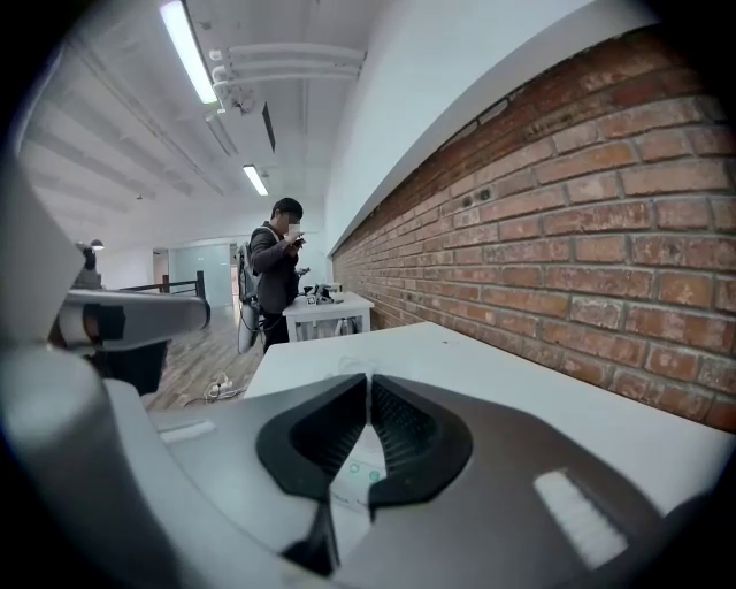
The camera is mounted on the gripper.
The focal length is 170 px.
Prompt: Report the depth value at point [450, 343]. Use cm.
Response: 45.6cm

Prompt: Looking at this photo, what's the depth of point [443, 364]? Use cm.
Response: 35.5cm

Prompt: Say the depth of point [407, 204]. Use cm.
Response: 78.8cm

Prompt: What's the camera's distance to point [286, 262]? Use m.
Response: 1.099m

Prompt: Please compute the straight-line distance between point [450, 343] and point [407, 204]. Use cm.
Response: 66.4cm

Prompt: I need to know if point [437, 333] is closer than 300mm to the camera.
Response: No

